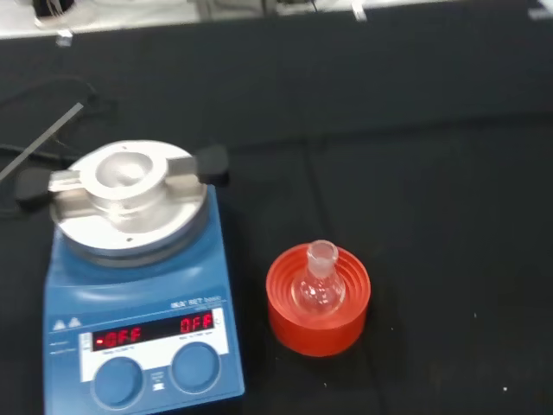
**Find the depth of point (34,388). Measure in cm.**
It's about 46.8 cm away.

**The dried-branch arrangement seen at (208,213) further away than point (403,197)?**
No dried-branch arrangement in view, so I can't say.

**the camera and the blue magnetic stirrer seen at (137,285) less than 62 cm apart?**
Yes

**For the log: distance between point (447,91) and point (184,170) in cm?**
My estimate is 44.8 cm.

